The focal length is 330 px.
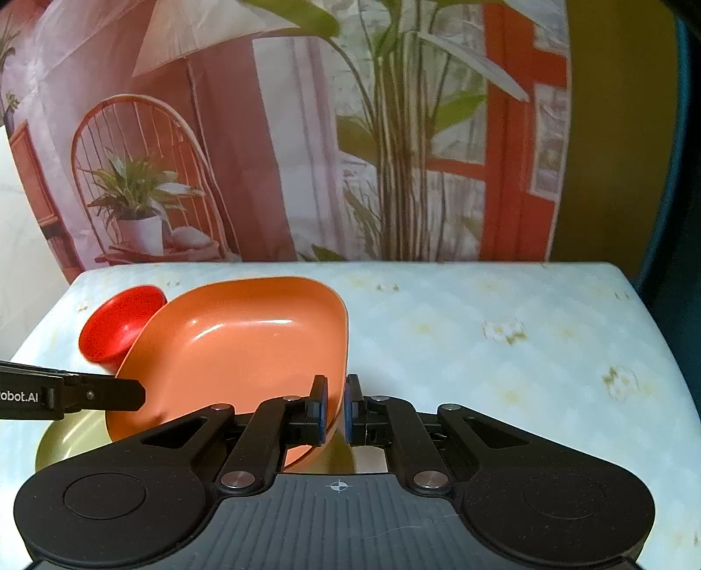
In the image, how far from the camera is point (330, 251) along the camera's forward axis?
518 millimetres

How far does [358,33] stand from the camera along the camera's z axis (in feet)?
0.95

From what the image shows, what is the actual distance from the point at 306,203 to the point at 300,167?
0.06m

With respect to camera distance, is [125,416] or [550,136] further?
[550,136]

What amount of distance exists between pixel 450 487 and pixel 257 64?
1.546 feet

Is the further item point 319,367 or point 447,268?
point 447,268

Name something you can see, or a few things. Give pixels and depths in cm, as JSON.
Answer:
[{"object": "table", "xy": [504, 351], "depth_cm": 28.0}]

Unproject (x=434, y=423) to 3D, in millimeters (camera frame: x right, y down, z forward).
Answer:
(28, 33, 86)

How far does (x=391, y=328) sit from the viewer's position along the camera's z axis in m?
0.33

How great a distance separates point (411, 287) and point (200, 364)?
10.33 inches

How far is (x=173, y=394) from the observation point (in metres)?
0.17

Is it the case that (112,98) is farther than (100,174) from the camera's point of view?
No

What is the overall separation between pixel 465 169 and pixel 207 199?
0.41 m

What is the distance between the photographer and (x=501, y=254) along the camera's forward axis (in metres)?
0.42

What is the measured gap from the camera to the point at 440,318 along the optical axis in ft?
1.08

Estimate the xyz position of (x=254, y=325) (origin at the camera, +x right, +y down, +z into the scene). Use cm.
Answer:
(-5.1, 1.2, 20.0)

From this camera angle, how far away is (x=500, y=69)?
10.70 inches

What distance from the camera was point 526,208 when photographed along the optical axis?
0.37 metres
